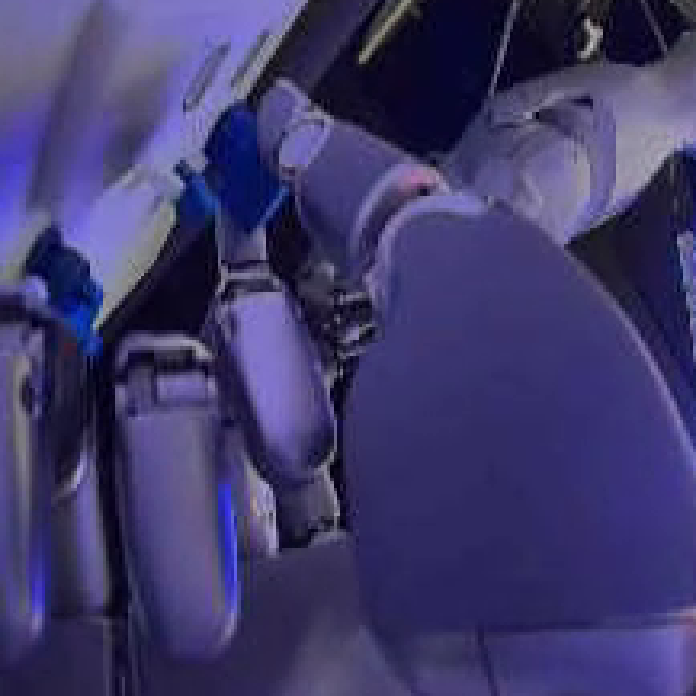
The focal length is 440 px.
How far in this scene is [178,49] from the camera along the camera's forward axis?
9.6 cm

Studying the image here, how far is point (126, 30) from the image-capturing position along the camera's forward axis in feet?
0.230

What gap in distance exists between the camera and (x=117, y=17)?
0.067 metres

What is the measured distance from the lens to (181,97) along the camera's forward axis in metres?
0.119

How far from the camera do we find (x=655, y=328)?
5.844 ft

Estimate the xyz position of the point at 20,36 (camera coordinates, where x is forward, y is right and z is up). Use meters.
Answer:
(0.050, -0.053, 0.039)

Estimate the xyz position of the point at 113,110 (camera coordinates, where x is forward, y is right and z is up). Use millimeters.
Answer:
(87, -56, 44)

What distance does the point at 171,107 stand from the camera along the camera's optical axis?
118 mm

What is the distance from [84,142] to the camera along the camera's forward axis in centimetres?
8.4

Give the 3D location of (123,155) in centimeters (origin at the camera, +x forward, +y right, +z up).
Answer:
(10.8, -6.4, 4.3)

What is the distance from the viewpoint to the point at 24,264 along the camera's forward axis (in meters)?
0.102

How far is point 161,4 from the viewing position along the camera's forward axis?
3.00 inches
